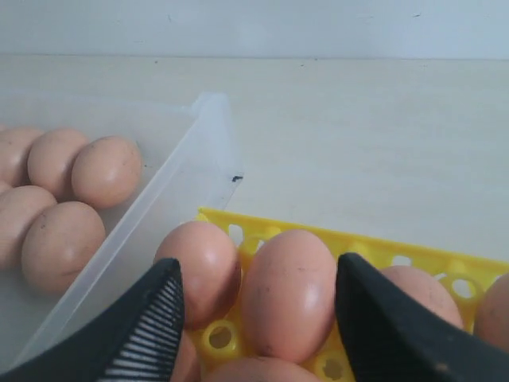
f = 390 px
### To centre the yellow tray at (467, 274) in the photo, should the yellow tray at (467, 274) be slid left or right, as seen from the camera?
left

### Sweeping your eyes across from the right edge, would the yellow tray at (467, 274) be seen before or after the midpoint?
before

